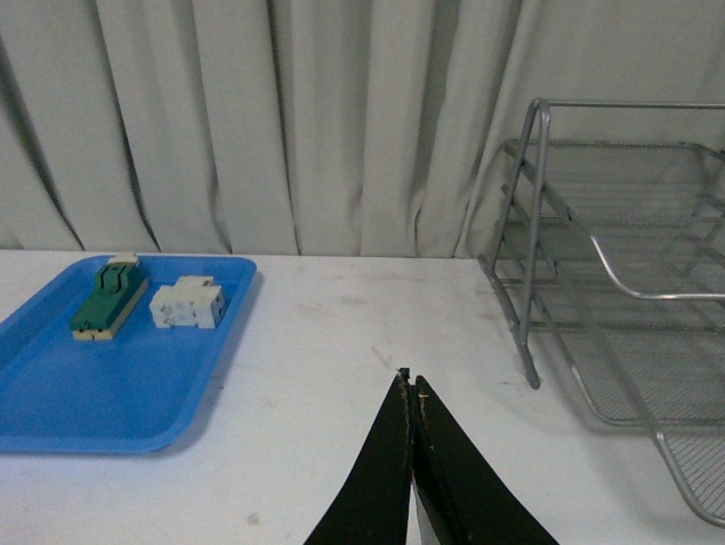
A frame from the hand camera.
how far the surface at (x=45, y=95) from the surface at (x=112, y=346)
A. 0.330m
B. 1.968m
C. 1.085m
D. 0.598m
A
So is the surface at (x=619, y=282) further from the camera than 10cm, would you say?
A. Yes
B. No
A
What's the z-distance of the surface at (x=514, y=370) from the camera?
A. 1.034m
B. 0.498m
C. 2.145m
B
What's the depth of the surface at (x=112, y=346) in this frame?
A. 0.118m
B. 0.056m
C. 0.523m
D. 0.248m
C
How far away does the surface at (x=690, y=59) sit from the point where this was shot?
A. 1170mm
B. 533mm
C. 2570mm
B
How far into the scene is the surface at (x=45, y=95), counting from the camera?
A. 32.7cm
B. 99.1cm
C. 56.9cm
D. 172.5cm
C
